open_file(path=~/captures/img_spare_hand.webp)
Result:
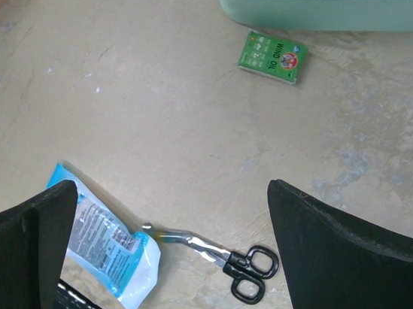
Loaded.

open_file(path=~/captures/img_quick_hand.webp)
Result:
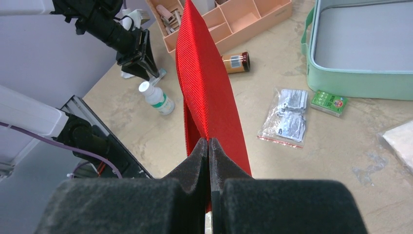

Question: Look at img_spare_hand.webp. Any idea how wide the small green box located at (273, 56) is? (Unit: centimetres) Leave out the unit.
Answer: 3.6

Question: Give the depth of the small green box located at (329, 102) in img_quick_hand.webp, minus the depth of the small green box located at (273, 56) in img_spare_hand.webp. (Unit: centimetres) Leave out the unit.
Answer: 9.2

